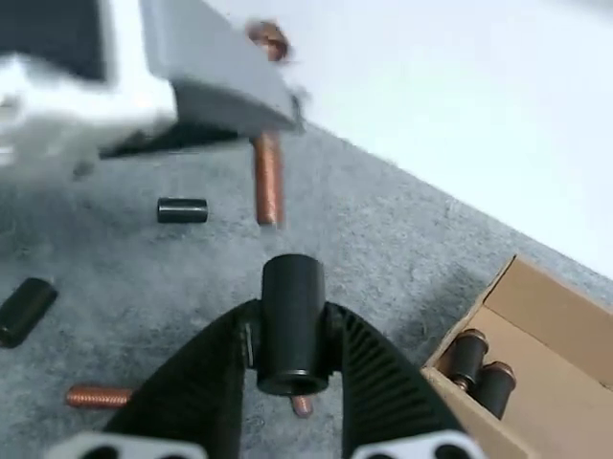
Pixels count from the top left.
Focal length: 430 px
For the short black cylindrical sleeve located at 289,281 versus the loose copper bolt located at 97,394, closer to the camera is the short black cylindrical sleeve.
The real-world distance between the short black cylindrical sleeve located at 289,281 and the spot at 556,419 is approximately 8.9 inches.
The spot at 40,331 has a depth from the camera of 8.6 inches.
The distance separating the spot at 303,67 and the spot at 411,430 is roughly 19.1 inches.
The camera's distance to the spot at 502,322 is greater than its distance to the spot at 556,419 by 2.3 inches.
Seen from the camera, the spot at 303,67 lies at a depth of 19.9 inches.
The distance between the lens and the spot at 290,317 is 4.8 inches.
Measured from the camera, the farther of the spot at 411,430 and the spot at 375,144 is the spot at 375,144.
